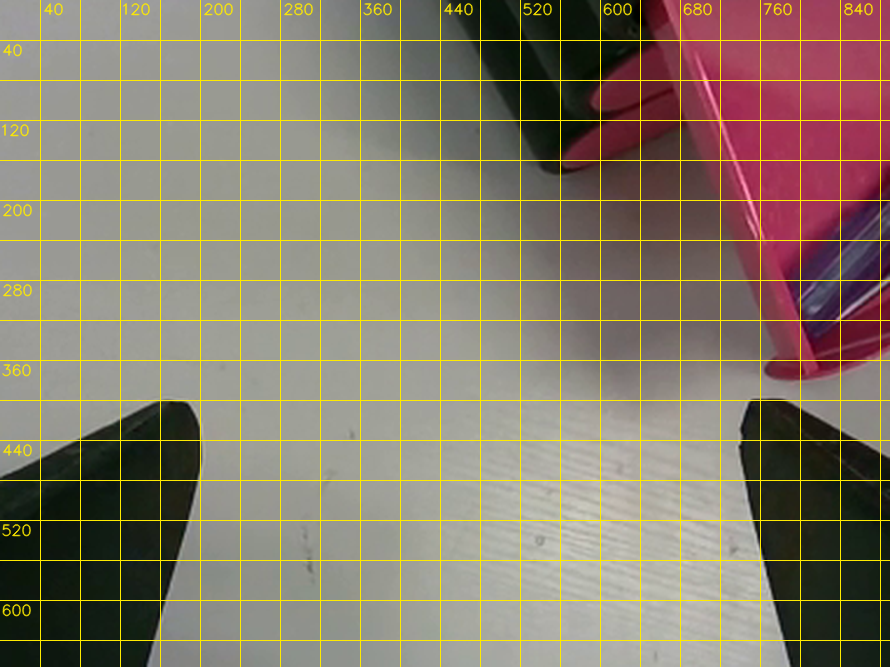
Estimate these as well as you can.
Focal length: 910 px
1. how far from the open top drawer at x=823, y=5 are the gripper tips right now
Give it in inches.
That's about 9.4 inches.
